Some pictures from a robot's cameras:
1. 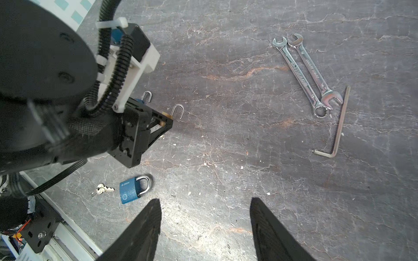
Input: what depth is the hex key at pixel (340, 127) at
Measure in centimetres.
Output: 23.2 cm
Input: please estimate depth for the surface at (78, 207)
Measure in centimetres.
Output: 31.0 cm
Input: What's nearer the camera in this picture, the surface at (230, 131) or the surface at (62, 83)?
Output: The surface at (62, 83)
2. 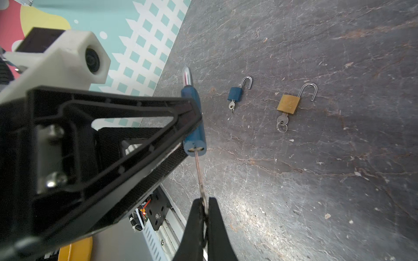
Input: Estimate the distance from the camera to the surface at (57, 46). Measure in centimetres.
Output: 10.1 cm
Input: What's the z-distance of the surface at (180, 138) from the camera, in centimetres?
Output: 7.8 cm
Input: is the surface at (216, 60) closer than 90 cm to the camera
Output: Yes
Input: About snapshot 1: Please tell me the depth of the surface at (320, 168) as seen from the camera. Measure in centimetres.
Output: 22.7 cm
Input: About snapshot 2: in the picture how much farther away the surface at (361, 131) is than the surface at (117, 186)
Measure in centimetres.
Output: 10.8 cm
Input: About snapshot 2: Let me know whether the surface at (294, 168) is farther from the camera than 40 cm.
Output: No
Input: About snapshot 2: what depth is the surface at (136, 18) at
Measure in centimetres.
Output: 51.4 cm
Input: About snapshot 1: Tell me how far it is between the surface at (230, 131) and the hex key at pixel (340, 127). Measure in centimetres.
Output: 16.8 cm
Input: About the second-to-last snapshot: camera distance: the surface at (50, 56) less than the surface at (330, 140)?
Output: Yes
